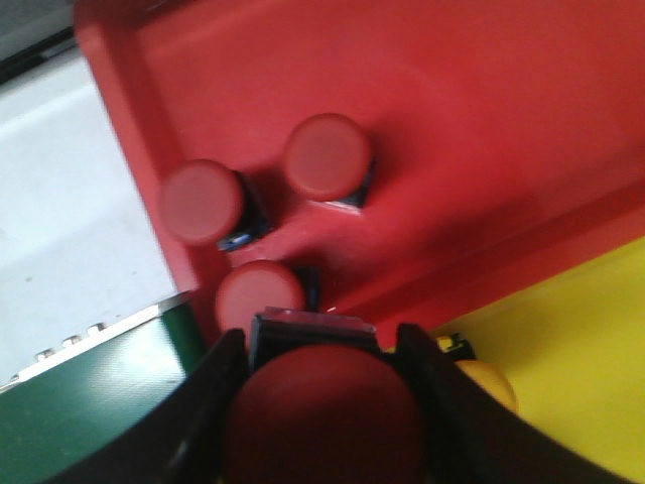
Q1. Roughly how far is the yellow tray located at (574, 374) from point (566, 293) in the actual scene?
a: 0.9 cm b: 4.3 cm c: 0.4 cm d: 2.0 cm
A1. b

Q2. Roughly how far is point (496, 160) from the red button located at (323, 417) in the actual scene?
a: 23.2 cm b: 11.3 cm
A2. a

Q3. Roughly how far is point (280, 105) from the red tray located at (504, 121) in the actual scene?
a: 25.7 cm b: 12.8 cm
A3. b

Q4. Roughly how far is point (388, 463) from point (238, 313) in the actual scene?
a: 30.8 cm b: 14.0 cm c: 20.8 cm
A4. b

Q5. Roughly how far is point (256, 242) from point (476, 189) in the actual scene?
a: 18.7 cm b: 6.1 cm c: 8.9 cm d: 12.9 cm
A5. d

